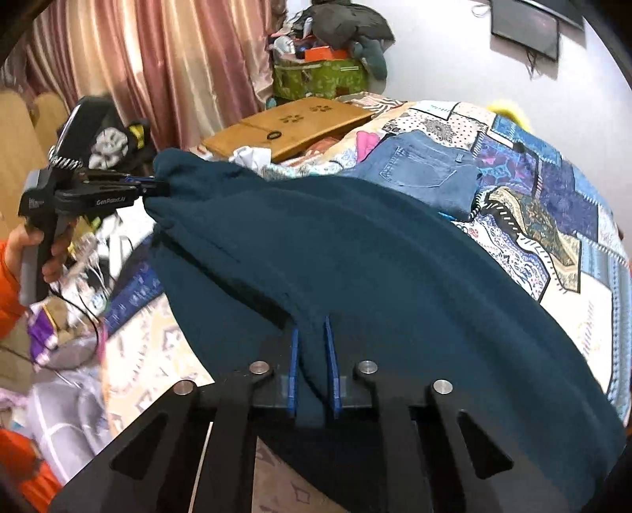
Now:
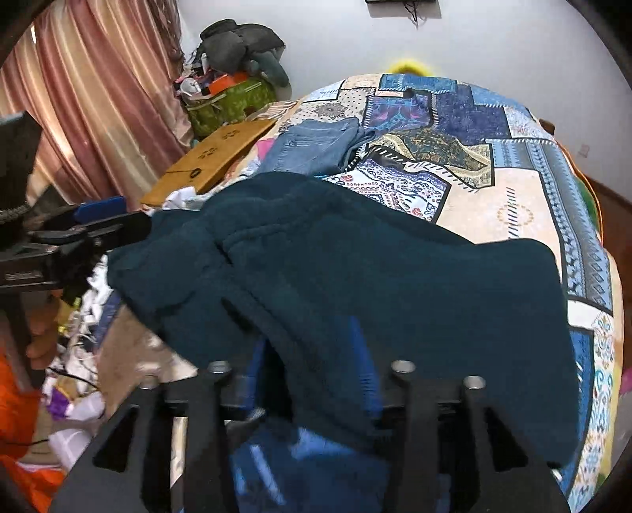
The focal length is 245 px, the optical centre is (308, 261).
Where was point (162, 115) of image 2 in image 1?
[247, 63]
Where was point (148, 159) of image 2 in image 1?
[218, 100]
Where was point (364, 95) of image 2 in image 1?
[475, 129]
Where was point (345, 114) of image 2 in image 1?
[452, 140]
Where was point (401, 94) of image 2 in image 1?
[511, 144]
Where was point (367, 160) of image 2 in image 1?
[488, 216]
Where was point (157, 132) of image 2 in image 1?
[235, 78]
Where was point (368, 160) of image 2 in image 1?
[489, 216]
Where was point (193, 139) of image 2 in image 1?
[270, 98]
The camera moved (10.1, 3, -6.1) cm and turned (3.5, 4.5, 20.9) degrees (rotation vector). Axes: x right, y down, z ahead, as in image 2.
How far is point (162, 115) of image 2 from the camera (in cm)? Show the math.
Same point in image 1: (247, 63)
Lens distortion: too large to triangulate
Depth by eye ≈ 134.5 cm
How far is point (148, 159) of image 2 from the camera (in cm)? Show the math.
Same point in image 1: (218, 100)
Lens distortion: too large to triangulate
Depth by eye ≈ 132.8 cm
